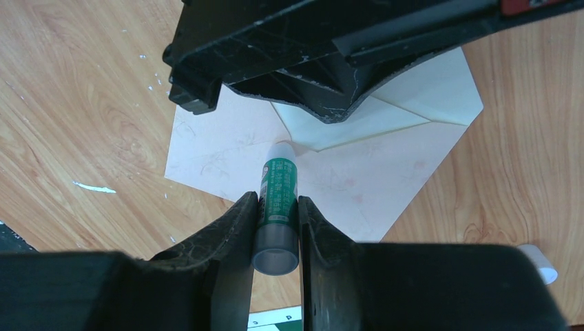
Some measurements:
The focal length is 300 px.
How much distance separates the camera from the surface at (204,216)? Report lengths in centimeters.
22.6 cm
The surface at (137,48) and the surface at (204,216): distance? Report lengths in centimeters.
12.3 cm
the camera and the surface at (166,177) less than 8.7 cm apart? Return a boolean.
false
